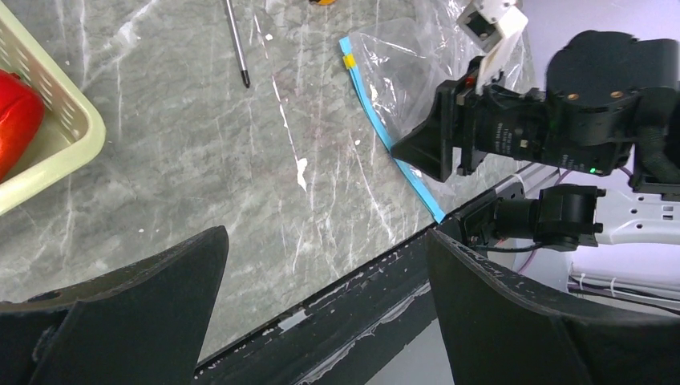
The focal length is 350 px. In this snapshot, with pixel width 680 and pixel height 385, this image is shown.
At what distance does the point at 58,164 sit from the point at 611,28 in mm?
800

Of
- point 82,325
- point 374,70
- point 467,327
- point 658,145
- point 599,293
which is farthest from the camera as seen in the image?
point 599,293

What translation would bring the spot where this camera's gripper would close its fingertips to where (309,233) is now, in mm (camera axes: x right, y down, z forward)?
(-24, 22, 202)

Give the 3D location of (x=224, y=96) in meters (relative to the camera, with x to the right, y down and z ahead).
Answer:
(-0.100, -0.086, 0.302)

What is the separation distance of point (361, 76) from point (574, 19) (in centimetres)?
50.4

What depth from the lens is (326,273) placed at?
0.363 metres

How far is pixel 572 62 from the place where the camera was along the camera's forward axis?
22.6 cm

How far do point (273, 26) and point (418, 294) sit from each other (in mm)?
353

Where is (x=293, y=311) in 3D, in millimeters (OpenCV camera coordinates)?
(-45, 114, 338)

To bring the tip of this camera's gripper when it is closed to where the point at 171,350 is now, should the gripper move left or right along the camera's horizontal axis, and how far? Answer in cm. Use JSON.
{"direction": "left", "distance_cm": 4.3}

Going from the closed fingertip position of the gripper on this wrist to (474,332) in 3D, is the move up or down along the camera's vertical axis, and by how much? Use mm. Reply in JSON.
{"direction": "down", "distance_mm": 20}

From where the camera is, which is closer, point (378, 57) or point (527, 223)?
point (378, 57)

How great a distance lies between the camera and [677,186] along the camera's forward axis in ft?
0.815

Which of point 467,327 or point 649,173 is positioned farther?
point 649,173

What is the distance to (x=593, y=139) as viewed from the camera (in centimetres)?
24.2

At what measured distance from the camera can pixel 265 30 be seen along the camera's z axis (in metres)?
0.329

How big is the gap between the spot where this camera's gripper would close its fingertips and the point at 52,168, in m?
0.135

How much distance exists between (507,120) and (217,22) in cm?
26.8

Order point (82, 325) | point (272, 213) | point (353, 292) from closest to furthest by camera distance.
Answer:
point (82, 325) → point (272, 213) → point (353, 292)

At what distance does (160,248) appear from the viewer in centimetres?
26.8

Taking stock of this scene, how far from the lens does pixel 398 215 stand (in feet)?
1.422

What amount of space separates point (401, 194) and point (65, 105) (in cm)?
34.3

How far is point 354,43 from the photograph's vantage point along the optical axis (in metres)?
0.398

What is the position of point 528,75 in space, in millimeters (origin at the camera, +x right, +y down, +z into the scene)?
(370, -233, 672)

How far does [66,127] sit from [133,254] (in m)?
0.098

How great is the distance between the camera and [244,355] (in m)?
0.304

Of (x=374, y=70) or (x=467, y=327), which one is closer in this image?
(x=467, y=327)
